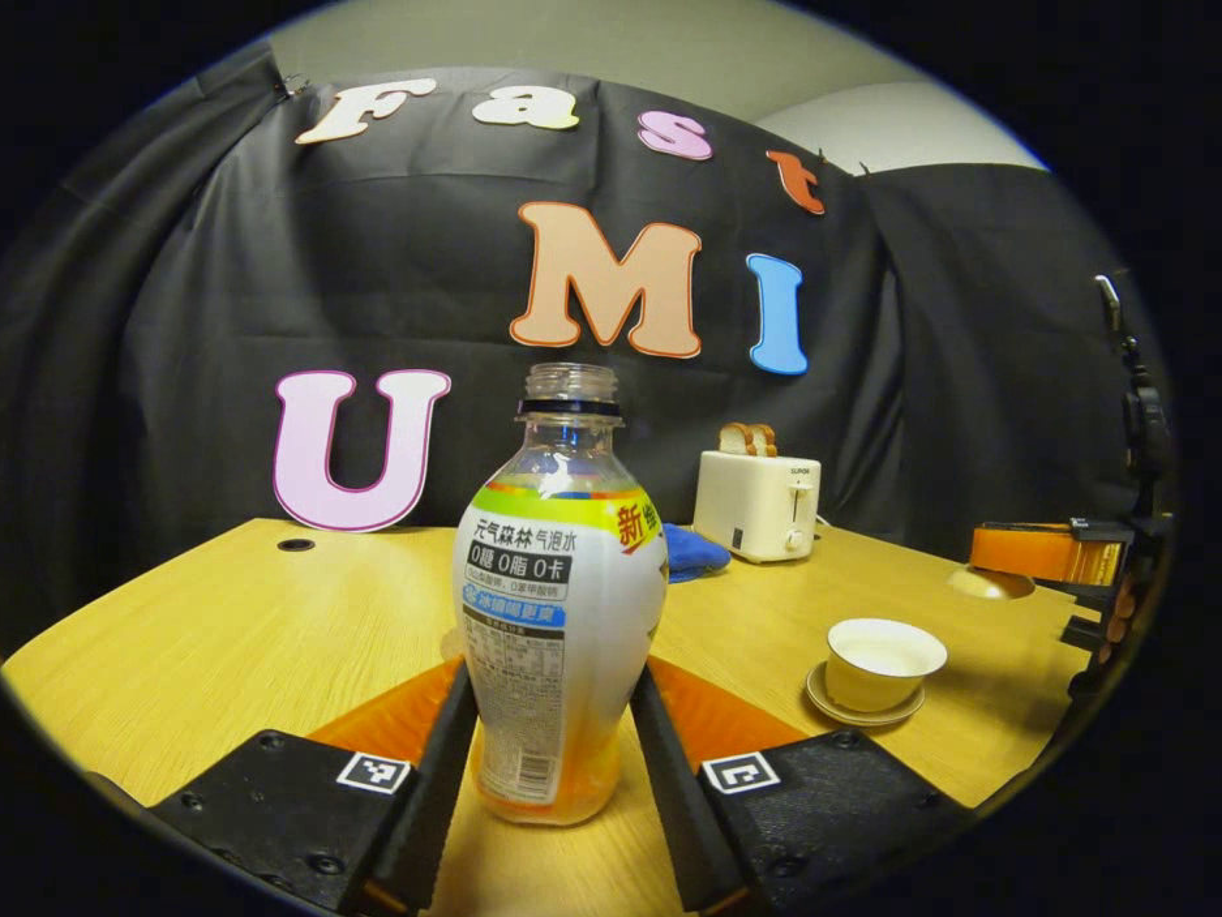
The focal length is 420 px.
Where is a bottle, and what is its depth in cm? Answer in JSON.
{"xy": [560, 549], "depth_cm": 9.5}
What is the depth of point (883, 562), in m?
0.474
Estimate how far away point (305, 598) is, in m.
0.337
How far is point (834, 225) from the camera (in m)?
0.693
